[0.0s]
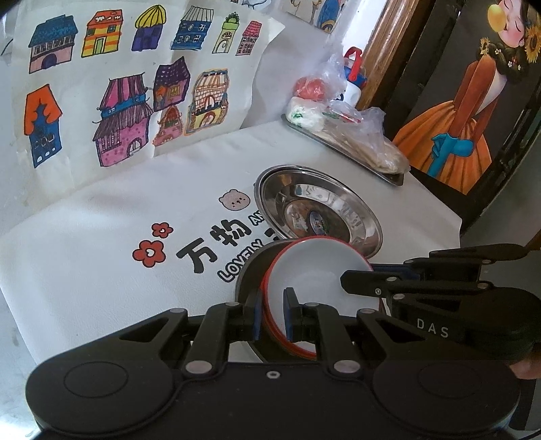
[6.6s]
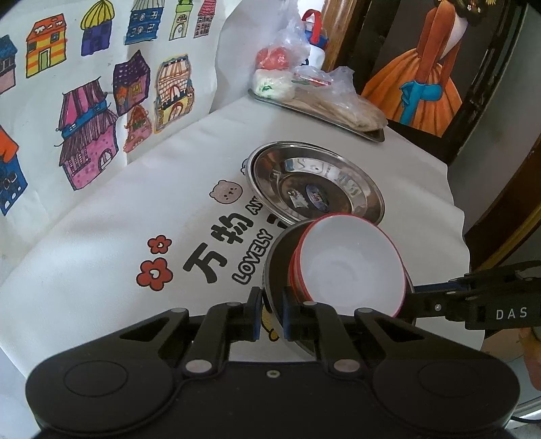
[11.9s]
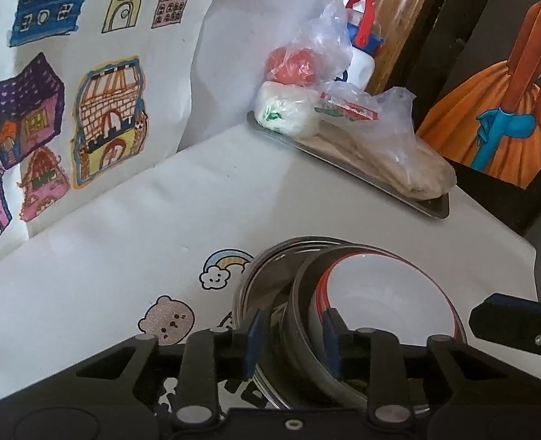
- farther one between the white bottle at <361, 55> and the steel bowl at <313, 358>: the white bottle
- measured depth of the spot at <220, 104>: 0.41 m
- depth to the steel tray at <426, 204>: 0.43 m
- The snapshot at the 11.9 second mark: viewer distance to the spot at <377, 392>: 0.06 m
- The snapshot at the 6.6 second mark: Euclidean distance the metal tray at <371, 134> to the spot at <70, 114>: 0.53 m
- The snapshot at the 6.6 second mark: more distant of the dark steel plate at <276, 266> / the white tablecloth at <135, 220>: the white tablecloth
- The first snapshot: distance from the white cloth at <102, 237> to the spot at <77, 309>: 0.08 m
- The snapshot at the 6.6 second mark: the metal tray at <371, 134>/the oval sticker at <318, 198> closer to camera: the oval sticker
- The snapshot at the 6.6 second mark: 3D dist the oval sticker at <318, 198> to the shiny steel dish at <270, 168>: 0.07 m
